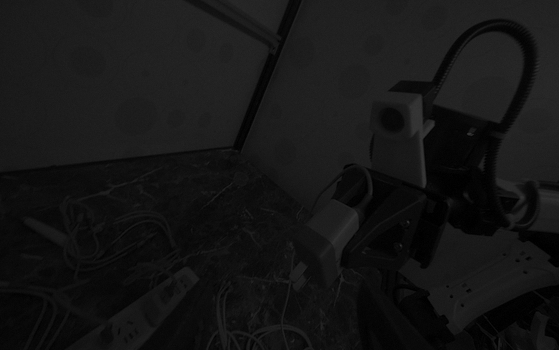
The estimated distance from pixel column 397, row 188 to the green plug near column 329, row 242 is 88 millimetres.
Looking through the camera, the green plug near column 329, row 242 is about 138 millimetres away.
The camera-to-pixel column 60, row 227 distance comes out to 379 millimetres.
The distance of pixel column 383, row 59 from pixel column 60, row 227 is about 862 millimetres.
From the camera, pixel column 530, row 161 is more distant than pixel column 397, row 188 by 356 millimetres.
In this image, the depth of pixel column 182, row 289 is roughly 313 millimetres.
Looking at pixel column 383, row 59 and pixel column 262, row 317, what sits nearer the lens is pixel column 262, row 317.
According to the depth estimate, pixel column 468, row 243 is 631 millimetres from the camera.
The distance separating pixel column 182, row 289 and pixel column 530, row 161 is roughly 833 millimetres.
